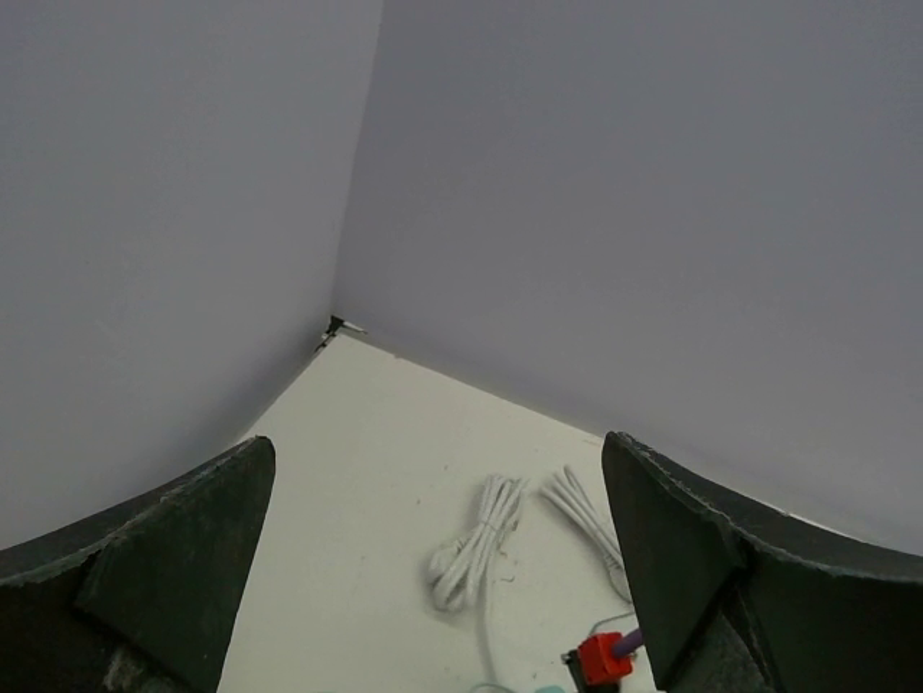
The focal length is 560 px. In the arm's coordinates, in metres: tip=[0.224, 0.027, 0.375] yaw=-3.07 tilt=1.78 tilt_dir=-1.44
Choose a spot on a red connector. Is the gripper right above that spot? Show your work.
Red connector: pixel (599, 661)
Going straight down, the gripper lands: below the image
Offset right in the image ≈ 0.109 m
Offset up in the image ≈ 0.021 m
Image right, in the arm's axes = (cos(yaw), sin(yaw)) = (cos(-3.07), sin(-3.07)) = (-0.997, -0.072)
Image up, in the arm's axes = (-sin(yaw), cos(yaw)) = (0.072, -0.997)
Move = offset right * image right + offset up * image up = 0.109 * (-0.997, -0.072) + 0.021 * (0.072, -0.997) = (-0.107, -0.029) m
Goal = tip + move = (0.224, 0.027) + (-0.107, -0.029) = (0.117, -0.002) m
Length of the move = sqrt((-0.107)^2 + (-0.029)^2) = 0.111 m
Lined up (within 0.02 m)? 0.111 >= 0.02, so no
